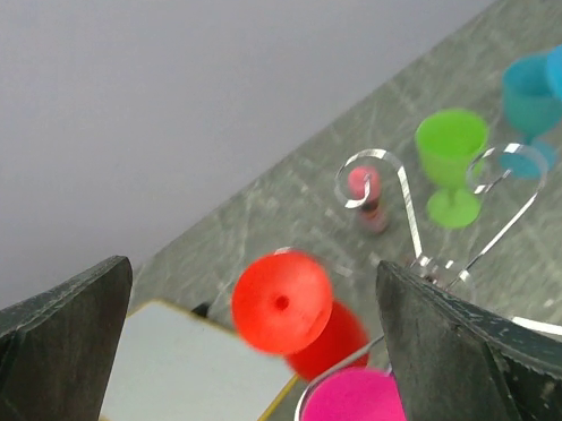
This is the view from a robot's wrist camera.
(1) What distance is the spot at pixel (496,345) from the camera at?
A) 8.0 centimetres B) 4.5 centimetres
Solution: A
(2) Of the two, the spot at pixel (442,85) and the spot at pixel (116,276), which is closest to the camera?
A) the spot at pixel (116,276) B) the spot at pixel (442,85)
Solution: A
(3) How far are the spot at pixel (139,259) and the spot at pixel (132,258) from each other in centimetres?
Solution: 1.8 centimetres.
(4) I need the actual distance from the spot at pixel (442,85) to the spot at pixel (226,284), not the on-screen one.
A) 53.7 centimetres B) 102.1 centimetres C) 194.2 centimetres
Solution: A
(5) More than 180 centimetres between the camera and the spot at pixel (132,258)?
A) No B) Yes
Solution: A
